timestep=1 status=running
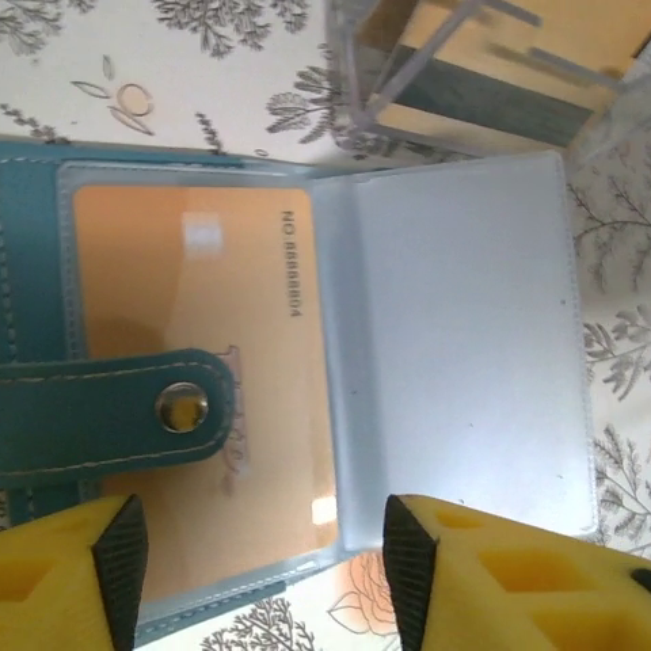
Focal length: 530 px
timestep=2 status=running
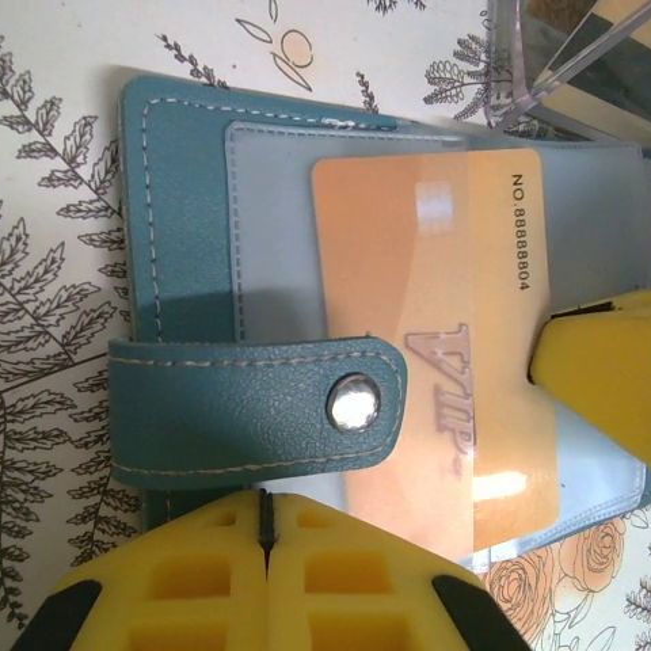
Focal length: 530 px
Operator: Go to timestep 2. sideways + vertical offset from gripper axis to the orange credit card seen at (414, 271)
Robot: 2.9 centimetres to the right and 3.6 centimetres up
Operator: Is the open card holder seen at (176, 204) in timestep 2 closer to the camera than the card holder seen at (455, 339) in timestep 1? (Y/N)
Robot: Y
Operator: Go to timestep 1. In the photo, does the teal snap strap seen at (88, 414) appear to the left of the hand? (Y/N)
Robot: Y
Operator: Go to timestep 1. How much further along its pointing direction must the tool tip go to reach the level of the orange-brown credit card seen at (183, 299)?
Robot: 3.4 centimetres
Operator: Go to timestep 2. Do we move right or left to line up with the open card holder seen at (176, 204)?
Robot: Left
